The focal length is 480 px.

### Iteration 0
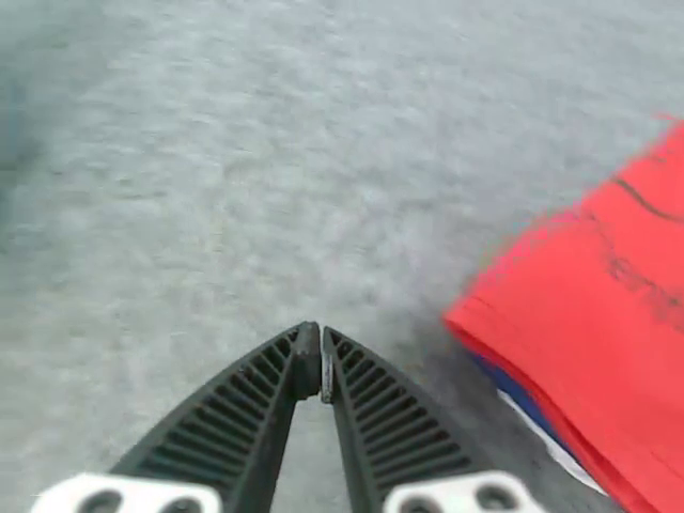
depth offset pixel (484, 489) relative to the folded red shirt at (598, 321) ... -127 mm

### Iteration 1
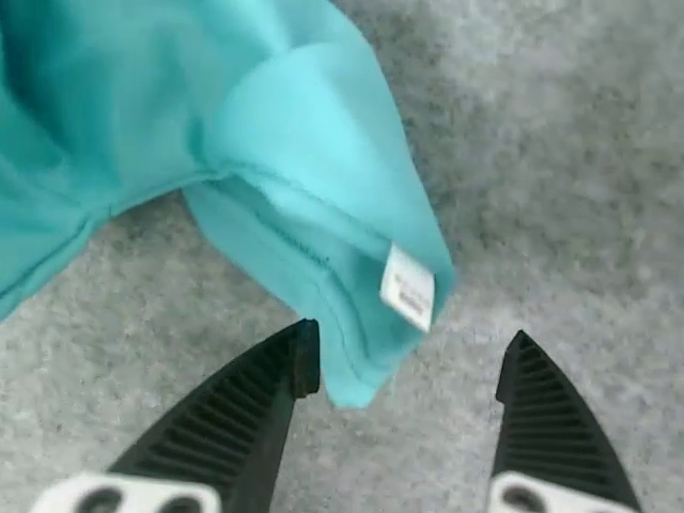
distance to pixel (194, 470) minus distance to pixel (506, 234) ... -68 mm
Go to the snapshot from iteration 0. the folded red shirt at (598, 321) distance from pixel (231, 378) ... 161 mm
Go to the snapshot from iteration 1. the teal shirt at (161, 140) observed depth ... 133 mm

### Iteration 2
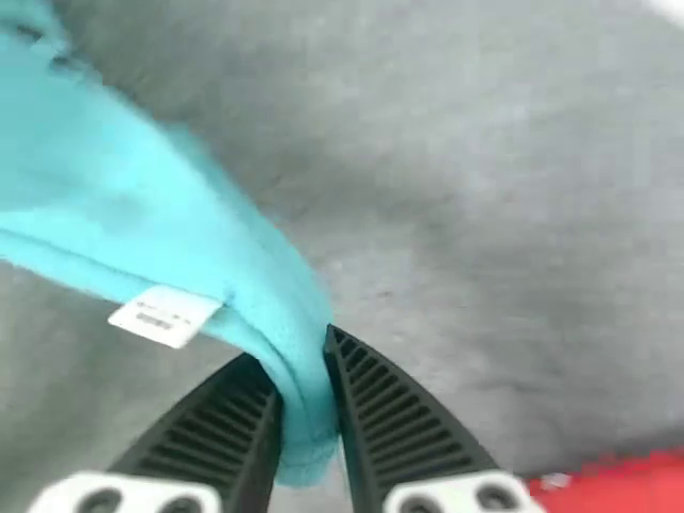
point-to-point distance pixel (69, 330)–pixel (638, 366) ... 340 mm

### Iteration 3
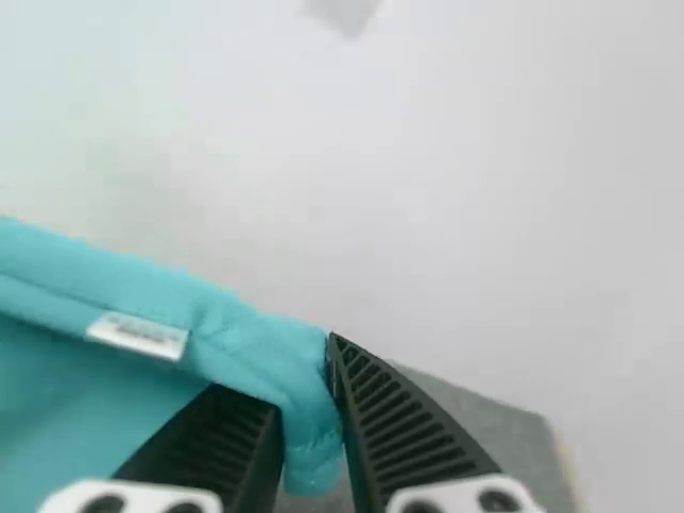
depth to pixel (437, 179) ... 532 mm

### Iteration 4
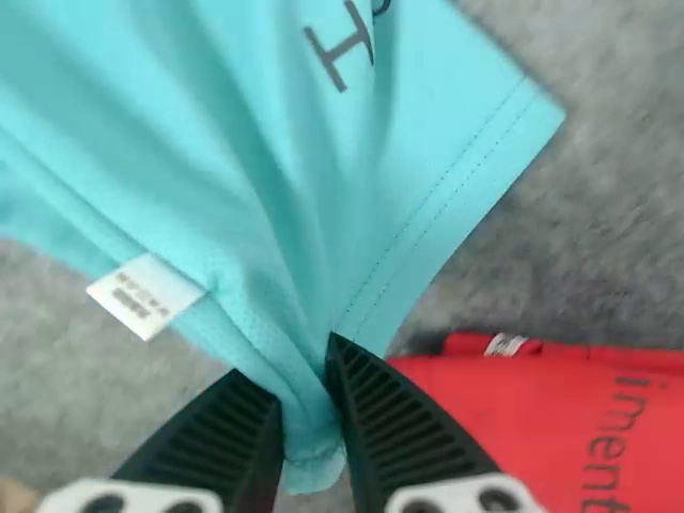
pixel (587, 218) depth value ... 189 mm
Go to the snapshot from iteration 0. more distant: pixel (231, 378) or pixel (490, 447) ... Pixel (490, 447)

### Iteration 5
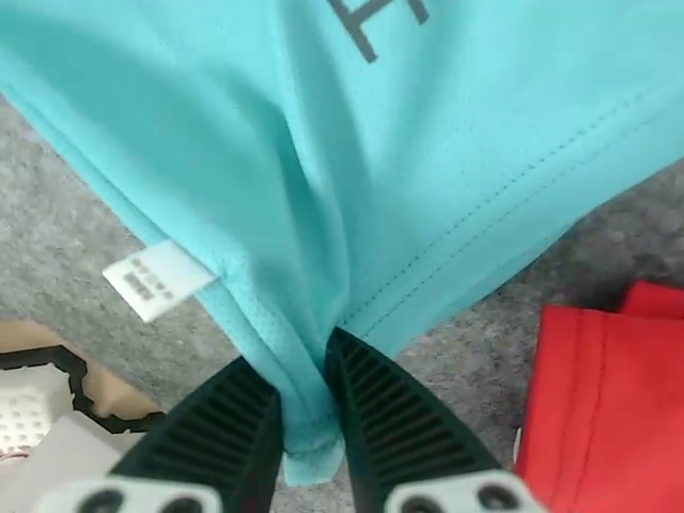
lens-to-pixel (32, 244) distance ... 184 mm
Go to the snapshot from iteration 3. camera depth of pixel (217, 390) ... 104 mm
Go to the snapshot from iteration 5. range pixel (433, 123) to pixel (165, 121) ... 74 mm
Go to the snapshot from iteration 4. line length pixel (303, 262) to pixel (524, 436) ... 106 mm
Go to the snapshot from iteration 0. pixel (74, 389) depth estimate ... 195 mm
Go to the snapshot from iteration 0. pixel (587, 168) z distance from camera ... 298 mm
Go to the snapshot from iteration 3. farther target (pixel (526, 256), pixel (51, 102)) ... Pixel (526, 256)
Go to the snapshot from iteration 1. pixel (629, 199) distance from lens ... 144 mm
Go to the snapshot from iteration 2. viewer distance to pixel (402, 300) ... 290 mm
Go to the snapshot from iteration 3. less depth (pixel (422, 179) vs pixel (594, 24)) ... Pixel (594, 24)
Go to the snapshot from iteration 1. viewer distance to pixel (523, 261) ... 151 mm
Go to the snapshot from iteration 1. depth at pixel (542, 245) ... 149 mm
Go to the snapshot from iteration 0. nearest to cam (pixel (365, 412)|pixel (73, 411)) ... Pixel (365, 412)
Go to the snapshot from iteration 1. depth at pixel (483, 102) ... 140 mm
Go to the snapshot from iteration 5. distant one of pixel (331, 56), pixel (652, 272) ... Pixel (652, 272)
